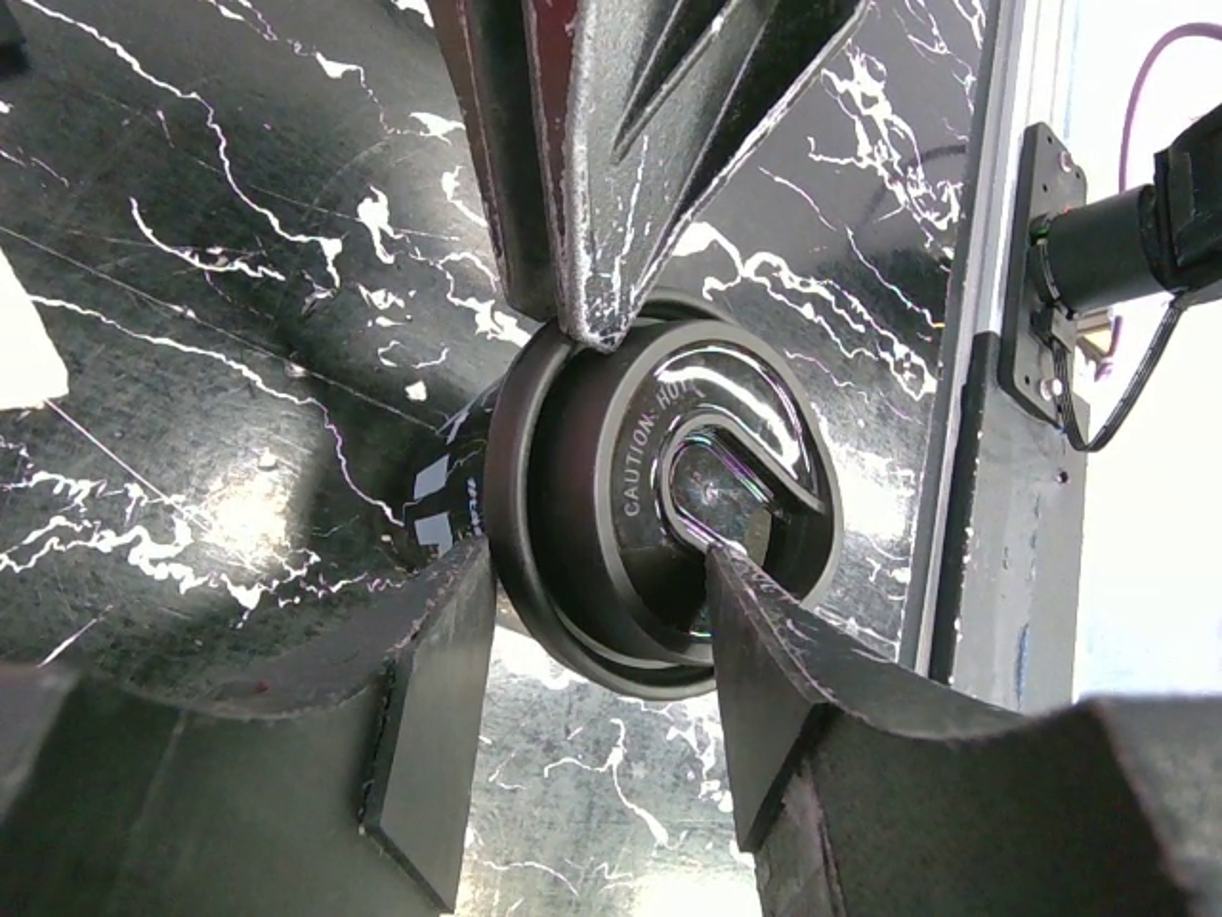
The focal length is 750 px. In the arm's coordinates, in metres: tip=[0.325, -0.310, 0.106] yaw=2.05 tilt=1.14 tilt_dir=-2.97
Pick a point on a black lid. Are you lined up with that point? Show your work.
Black lid: at (661, 514)
Going straight down, the gripper lands at: (604, 562)
Gap right in the picture ≈ 0.007 m
Gap up in the picture ≈ 0.009 m
Picture right, in the arm's axes = (cos(yaw), sin(yaw)) = (cos(2.05), sin(2.05)) = (-0.461, 0.887)
Picture up, in the arm's axes = (-sin(yaw), cos(yaw)) = (-0.887, -0.461)
Move = gap right × picture right + gap up × picture up = 0.007 × (-0.461, 0.887) + 0.009 × (-0.887, -0.461) = (-0.011, 0.002) m
New position = tip + move = (0.325, -0.310) + (-0.011, 0.002) = (0.314, -0.308) m
Distance to move = √((-0.011)² + 0.002²) = 0.011 m
Lined up (within 0.02 m)? 0.011 < 0.02, so yes
